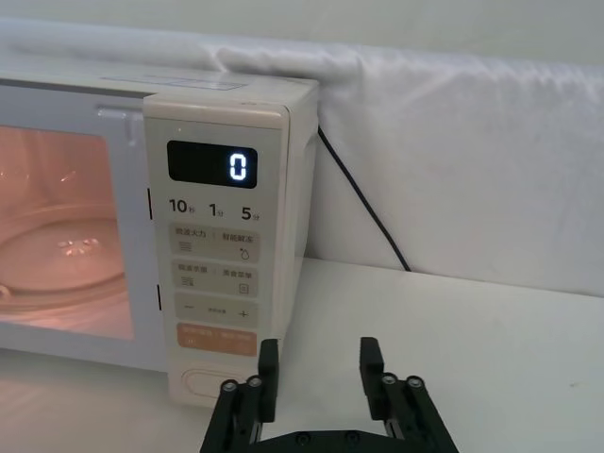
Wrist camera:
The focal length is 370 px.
The estimated depth of the white cloth @ x=472, y=160 from the camera is 479 millimetres.
The camera is separated from pixel x=411, y=159 by 492 millimetres.
Pixel x=562, y=406 appears at a camera distance of 361 millimetres.
Along the depth axis, pixel x=351, y=96 lies beyond pixel x=36, y=279 by 90 millimetres.
